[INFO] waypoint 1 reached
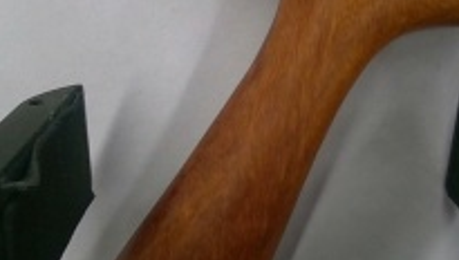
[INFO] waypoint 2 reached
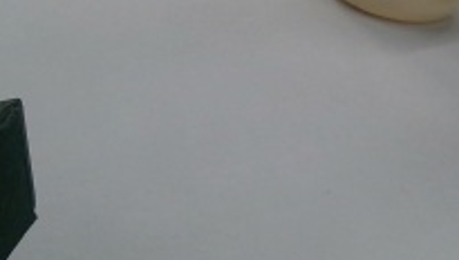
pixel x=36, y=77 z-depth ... 0.25 metres.
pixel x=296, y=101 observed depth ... 0.26 metres.
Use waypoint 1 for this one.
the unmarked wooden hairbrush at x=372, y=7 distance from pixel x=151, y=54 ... 0.06 metres.
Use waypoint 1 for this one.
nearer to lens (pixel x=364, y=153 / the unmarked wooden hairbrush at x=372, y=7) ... The unmarked wooden hairbrush at x=372, y=7.
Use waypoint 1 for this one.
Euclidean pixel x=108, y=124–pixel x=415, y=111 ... 0.07 metres.
